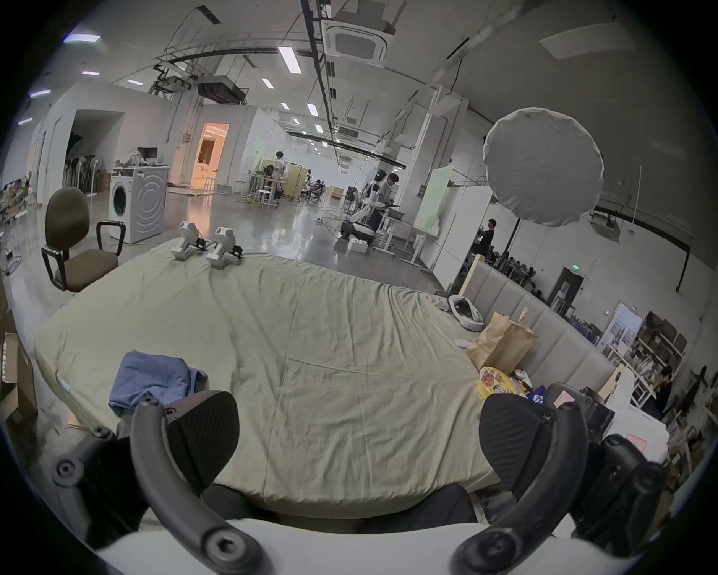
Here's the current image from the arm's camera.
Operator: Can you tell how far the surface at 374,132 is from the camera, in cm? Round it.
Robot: 645 cm
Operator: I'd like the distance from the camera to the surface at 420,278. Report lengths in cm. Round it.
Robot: 356 cm
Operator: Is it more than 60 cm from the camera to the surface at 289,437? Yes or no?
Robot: no
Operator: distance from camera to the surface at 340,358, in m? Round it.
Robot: 0.65 m
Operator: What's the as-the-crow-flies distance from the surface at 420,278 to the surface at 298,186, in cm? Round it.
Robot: 521 cm
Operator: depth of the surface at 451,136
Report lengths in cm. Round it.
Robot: 514 cm
